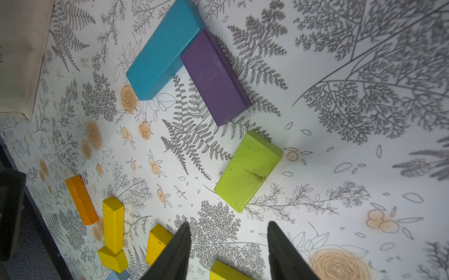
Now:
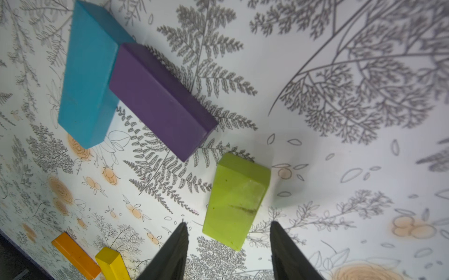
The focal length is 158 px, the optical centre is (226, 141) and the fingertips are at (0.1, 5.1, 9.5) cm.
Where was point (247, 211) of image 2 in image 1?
[257, 177]
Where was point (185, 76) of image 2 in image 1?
[237, 64]
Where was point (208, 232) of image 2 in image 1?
[218, 190]
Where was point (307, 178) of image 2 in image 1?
[309, 163]
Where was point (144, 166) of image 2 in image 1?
[178, 128]
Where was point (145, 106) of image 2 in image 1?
[204, 77]
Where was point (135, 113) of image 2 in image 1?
[194, 80]
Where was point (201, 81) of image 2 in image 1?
[248, 70]
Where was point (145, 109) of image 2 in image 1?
[203, 79]
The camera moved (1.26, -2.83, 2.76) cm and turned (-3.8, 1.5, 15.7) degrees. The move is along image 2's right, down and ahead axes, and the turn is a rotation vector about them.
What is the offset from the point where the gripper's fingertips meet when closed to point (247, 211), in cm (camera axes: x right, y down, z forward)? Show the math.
Same point in image 1: (257, 177)
Lens distortion: small
Without the rotation = (257, 177) rotated by (3.8, -1.5, -15.7) degrees = (259, 157)
Shift in y = 157 - 211 = -54 px
Pixels from centre = 157 - 141 = 16 px
Depth = (focal length * move down - pixels from centre * move ahead) / shift = (158 * (-2.83) - 16 * 2.76) / (-54) = (-447.14 - 44.16) / (-54) = -491.3 / (-54) = 9.1 cm
Right of the camera ≈ 1.2 cm
Down from the camera ≈ 3.8 cm
Offset = (right, down, depth) - fingertips = (1.2, 3.8, 9.1) - (0.1, 5.1, 9.5) = (1.1, -1.3, -0.4) cm
Is that point where the fingertips would close? maybe
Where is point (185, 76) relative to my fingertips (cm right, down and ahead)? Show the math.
Same point in image 1: (237, 64)
Lens distortion: small, but non-square pixels can throw off triangulation
Estimated depth ≈ 8.9 cm
Right of the camera ≈ -2.3 cm
Down from the camera ≈ -3.4 cm
Offset = (right, down, depth) - fingertips = (-2.3, -3.4, 8.9) - (0.1, 5.1, 9.5) = (-2.4, -8.5, -0.6) cm
Is that point where the fingertips would close? no
